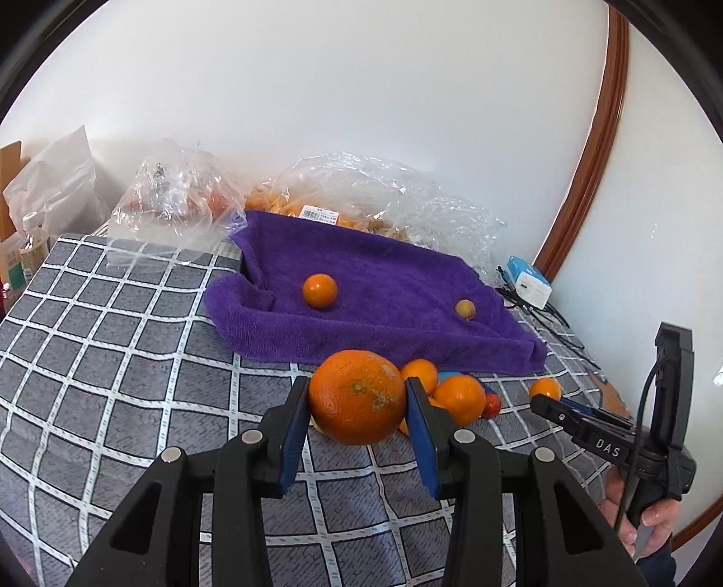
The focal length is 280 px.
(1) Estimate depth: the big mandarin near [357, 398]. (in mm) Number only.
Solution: 99
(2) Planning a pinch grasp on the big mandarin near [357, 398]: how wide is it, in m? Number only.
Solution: 0.038
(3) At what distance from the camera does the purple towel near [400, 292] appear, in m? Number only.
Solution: 0.334
